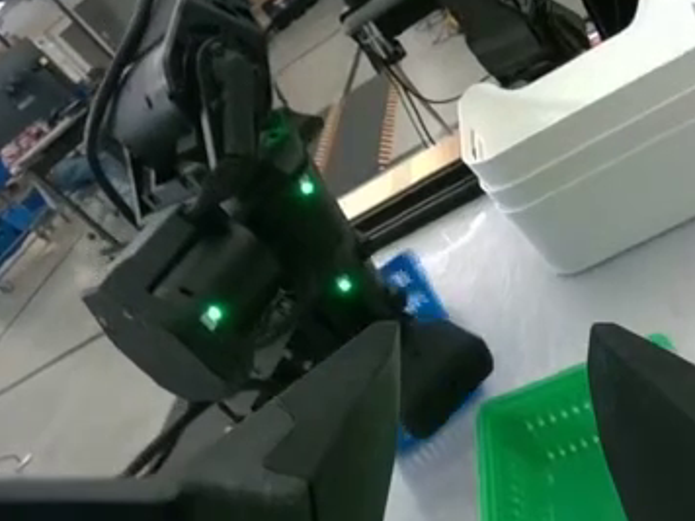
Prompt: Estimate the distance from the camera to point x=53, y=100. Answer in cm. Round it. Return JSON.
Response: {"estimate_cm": 426}

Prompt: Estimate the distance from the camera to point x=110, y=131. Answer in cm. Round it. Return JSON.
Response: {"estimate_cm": 34}

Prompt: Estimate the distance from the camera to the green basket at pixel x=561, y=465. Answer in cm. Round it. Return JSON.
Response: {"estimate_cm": 37}

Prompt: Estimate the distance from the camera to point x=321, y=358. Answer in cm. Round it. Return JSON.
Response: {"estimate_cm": 37}

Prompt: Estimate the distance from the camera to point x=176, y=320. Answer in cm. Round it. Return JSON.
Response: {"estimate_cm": 28}

